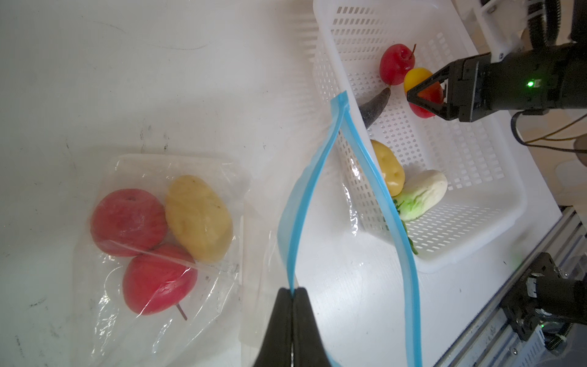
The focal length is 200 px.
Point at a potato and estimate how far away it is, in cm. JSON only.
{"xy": [198, 218], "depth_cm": 21.1}
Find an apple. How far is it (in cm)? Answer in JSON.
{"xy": [127, 222], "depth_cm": 19.4}
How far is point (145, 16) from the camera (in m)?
0.29
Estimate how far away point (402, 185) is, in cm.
29.7
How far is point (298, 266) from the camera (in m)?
0.28
